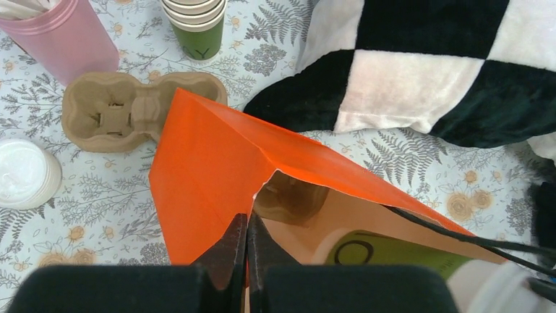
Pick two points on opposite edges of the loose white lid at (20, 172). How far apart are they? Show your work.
Real size: about 9.3 cm
Edge pixels: (3, 207), (35, 143)
Size in the image = sqrt((35 - 3)^2 + (207 - 143)^2) = 72 px
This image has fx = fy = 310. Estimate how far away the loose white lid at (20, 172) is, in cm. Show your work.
Depth = focal length * real size / size in the image = 310 * 9.3 / 72 = 40.0 cm
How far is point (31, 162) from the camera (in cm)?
41.1
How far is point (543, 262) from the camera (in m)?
0.47
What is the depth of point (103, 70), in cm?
46.5
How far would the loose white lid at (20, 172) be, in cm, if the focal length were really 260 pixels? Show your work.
Depth = focal length * real size / size in the image = 260 * 9.3 / 72 = 33.6 cm
